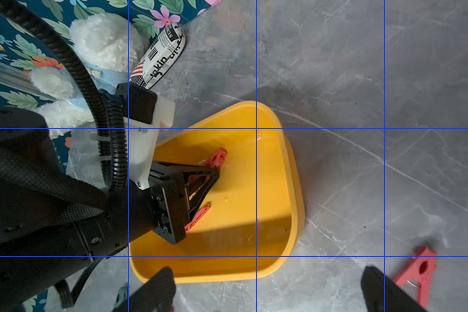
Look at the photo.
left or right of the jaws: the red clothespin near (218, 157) Left.
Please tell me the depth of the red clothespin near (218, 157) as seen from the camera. 27.1 cm.
